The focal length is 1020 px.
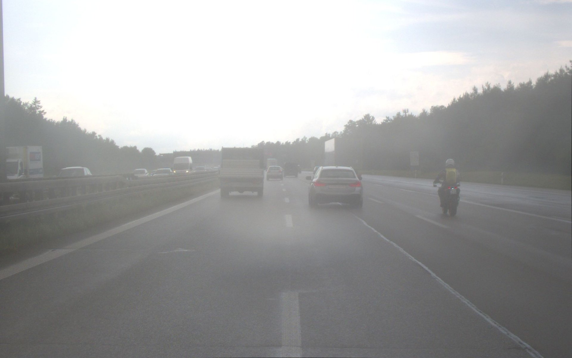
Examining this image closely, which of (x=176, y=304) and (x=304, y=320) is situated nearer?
(x=304, y=320)

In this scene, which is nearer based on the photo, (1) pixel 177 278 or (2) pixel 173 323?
(2) pixel 173 323

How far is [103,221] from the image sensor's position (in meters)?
25.2

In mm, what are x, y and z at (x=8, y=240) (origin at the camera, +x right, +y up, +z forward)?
(-5037, -1185, 18677)

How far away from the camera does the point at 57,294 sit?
12.2m

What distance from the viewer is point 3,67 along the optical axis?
22.9m

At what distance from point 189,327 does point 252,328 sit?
67cm

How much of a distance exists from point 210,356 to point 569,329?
379 cm

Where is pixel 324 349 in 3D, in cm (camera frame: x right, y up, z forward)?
(34, -145, 860)

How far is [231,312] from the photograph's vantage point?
424 inches

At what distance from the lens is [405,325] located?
9965 millimetres

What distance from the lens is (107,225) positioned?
83.5ft

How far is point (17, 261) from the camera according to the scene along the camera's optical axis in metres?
16.2

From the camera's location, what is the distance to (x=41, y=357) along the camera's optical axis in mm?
8258

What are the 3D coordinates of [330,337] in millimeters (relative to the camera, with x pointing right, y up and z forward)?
(420, -1455, 9241)

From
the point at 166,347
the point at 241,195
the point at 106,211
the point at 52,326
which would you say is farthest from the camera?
the point at 241,195

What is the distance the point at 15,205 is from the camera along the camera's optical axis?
2051 centimetres

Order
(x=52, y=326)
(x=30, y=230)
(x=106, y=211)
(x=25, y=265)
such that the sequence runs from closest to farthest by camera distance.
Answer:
1. (x=52, y=326)
2. (x=25, y=265)
3. (x=30, y=230)
4. (x=106, y=211)

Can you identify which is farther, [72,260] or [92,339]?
[72,260]

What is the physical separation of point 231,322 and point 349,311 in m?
1.33

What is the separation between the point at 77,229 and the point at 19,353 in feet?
47.1

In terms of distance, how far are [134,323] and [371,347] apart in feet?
8.11

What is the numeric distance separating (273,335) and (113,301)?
2942 mm
